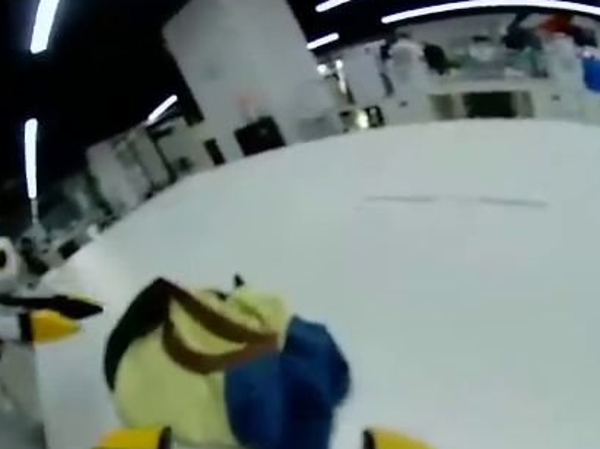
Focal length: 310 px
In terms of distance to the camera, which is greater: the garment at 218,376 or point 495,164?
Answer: Point 495,164.
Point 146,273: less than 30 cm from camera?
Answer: No.
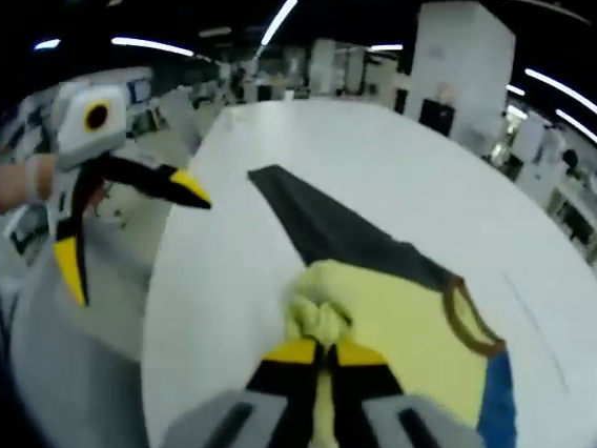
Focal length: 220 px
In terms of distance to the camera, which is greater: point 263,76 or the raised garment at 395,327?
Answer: Point 263,76.
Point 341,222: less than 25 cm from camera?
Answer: No.
